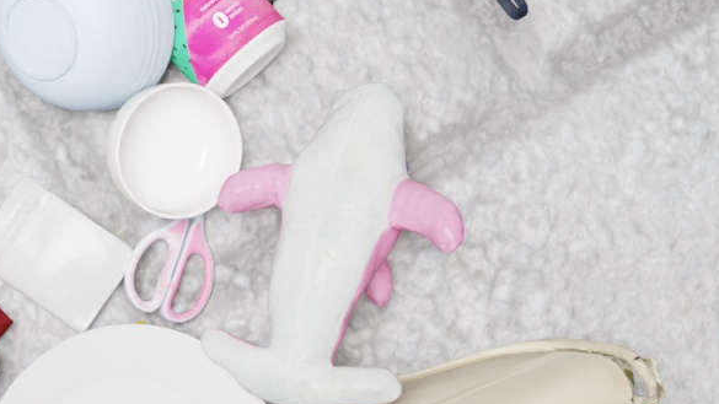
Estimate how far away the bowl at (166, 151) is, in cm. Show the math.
Endpoints: (174, 83), (174, 220)
Real span ≈ 10.6 cm
Span in pixels = 220 − 83 = 137 px
Focal length ≈ 1130 px
Distance = focal length × real span ÷ span in pixels = 1130 × 10.6 ÷ 137 = 87.4 cm
